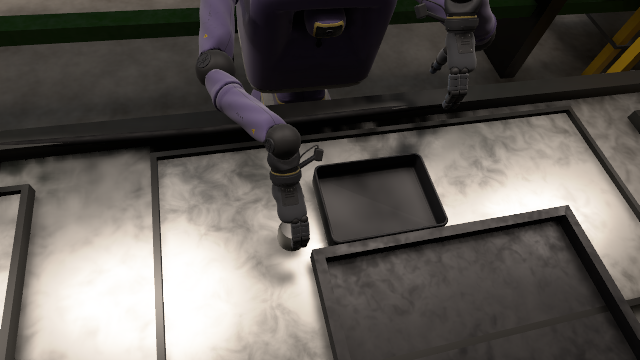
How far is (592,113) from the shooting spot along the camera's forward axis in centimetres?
141.0

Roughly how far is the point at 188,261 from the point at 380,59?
209.7 cm

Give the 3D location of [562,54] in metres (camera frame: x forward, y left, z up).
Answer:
(2.941, -1.704, 0.882)

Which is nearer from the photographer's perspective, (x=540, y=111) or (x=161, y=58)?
(x=540, y=111)

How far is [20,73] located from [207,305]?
213.6 centimetres

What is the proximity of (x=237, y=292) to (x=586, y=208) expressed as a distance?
978 mm

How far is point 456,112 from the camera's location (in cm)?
133.8

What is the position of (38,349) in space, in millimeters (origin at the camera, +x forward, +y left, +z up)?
(848, 570, -343)

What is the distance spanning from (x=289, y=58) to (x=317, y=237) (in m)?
0.55

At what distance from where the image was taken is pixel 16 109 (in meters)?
2.16

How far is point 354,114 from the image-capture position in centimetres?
121.6

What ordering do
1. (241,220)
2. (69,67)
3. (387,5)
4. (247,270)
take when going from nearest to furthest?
1. (247,270)
2. (241,220)
3. (387,5)
4. (69,67)

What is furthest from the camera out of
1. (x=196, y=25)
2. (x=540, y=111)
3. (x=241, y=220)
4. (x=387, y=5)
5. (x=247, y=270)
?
(x=196, y=25)

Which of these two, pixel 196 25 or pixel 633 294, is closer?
pixel 633 294

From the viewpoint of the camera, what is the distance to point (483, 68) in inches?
108.77

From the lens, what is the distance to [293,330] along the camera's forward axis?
908 millimetres

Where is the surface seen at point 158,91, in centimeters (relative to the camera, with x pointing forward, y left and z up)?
(233.6, 90.2, 49.4)

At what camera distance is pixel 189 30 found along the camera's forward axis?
6.464 feet

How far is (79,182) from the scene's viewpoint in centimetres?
105.4

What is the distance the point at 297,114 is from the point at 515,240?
0.67m

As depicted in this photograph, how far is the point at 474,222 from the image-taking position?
1.05 metres

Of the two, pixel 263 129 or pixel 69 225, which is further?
pixel 69 225

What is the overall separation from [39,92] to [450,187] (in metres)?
2.21
